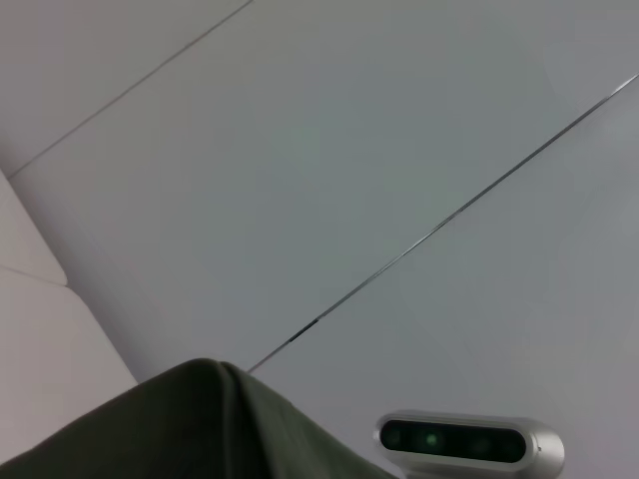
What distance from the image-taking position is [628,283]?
71.5cm

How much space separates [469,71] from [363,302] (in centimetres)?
32.5

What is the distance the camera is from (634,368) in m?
0.698

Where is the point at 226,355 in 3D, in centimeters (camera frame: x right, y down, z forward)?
(-10.5, 13.6, 73.7)

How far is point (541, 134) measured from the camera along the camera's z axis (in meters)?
0.756

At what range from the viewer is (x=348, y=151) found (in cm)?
77.3

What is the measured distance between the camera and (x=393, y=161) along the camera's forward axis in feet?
2.514

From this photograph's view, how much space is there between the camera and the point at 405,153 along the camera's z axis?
0.767m

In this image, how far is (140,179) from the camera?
2.596 ft

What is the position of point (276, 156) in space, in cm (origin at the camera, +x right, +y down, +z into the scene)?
(-4.7, -11.3, 78.1)

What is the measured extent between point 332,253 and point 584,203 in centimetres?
30.8

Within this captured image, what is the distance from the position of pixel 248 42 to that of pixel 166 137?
16.7 centimetres

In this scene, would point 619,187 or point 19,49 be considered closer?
point 619,187

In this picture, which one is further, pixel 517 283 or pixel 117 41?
pixel 117 41

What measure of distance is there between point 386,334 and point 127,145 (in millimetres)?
415

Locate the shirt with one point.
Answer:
[200,419]

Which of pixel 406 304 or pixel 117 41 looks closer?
pixel 406 304

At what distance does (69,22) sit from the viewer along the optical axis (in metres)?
0.840
